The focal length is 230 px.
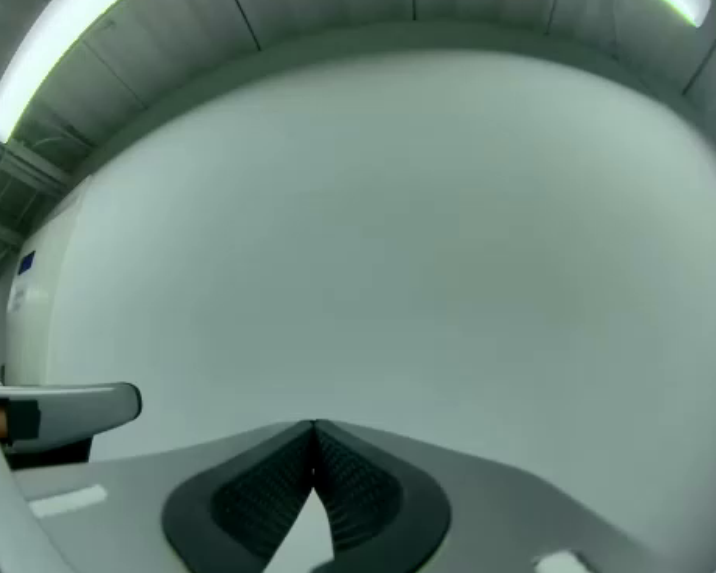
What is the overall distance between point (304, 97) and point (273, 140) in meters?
0.177

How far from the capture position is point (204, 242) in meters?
0.443

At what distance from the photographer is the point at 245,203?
1.499 feet

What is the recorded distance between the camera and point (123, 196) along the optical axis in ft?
1.810

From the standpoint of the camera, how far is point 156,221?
487 mm

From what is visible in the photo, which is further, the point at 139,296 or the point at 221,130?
the point at 221,130

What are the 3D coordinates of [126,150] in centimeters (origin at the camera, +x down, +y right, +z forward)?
(-62.5, -95.8, 64.6)

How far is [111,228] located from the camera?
52.0 centimetres

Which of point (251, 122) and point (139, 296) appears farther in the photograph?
point (251, 122)

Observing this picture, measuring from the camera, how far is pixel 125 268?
463mm

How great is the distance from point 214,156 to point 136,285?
1.327 ft

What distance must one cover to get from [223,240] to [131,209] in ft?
1.519

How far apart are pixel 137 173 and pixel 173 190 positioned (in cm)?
30.1

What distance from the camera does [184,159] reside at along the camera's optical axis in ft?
1.777

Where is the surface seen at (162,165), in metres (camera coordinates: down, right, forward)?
(-0.408, -0.606, 0.556)

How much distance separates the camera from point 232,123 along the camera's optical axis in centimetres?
55.1

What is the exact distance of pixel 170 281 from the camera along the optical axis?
428 mm

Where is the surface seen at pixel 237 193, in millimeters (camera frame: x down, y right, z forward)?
(-215, -264, 468)

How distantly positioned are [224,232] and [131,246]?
0.358 m

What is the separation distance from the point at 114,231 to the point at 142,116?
0.738m
